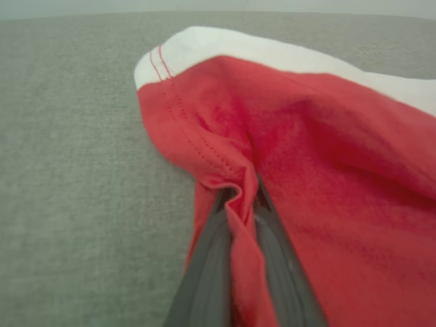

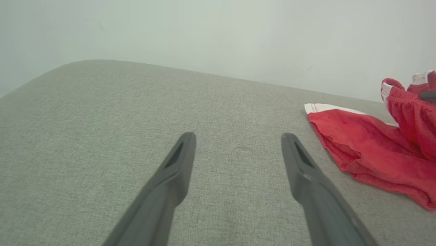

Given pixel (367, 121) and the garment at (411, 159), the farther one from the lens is pixel (367, 121).
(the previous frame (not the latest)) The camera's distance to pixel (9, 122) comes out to 0.112 meters.
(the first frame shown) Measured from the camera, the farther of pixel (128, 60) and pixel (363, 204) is pixel (128, 60).
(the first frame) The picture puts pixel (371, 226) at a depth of 0.086 meters.
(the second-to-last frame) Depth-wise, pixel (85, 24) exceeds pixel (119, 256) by 0.086 meters.
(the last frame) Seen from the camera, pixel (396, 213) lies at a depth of 0.203 meters.
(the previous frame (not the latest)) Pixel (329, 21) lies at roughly 0.197 meters from the camera.
